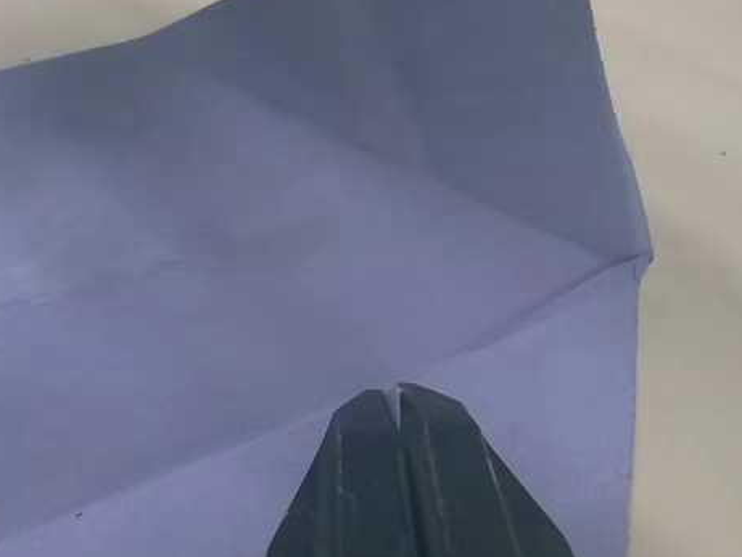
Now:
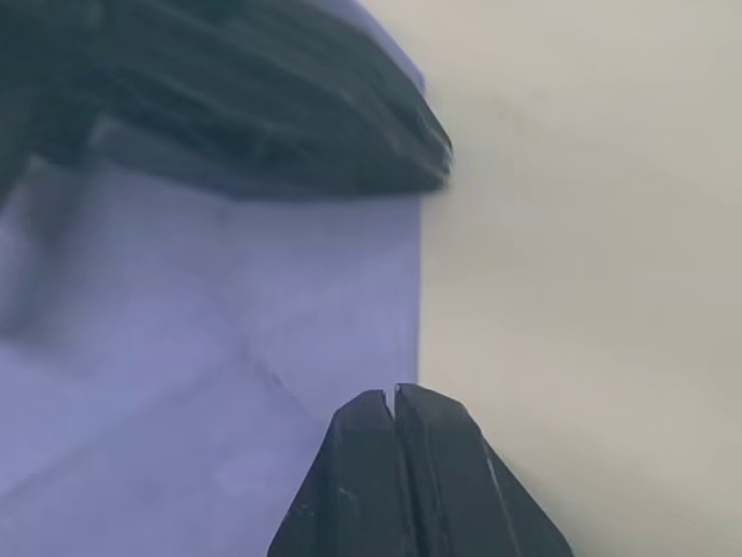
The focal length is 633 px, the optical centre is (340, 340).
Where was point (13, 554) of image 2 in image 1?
out of view
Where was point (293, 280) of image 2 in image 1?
hidden
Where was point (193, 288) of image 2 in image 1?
hidden
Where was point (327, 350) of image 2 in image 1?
out of view
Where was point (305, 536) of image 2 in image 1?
on the gripper
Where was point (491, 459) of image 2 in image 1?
on the gripper
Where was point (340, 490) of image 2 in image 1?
on the gripper
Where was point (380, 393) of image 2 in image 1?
on the gripper
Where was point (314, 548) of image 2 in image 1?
on the gripper
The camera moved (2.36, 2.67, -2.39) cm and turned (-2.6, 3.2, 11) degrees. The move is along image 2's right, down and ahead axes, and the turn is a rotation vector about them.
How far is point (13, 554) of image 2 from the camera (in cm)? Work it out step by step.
Same point in image 1: out of view, so can't triangulate
Depth ≈ 9.0 cm
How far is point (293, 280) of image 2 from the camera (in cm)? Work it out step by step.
Same point in image 1: hidden, so can't triangulate
Depth ≈ 12.0 cm
